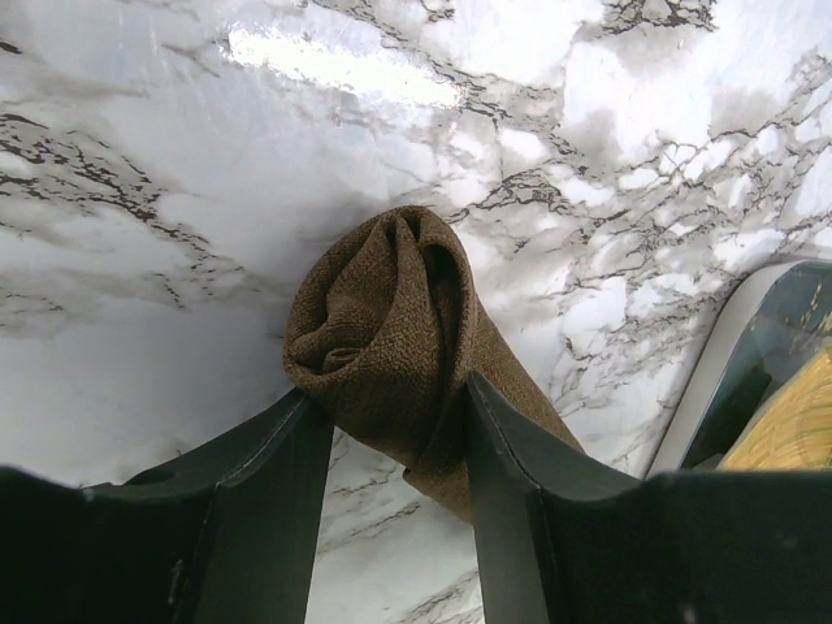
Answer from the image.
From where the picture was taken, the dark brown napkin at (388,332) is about 12.3cm away.
